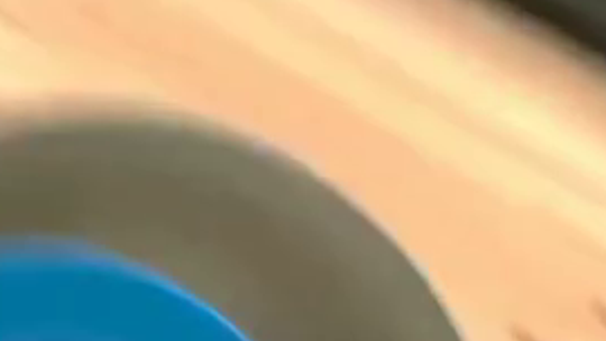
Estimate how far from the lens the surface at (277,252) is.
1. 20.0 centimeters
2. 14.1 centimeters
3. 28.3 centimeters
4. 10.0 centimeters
1.
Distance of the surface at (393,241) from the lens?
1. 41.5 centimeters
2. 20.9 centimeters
2.
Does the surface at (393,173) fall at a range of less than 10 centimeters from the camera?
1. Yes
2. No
2.
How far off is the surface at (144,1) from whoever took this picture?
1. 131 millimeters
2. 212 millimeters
2.
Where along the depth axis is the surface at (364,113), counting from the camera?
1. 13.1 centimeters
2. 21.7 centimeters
2.
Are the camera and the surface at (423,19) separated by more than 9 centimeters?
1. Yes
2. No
1.
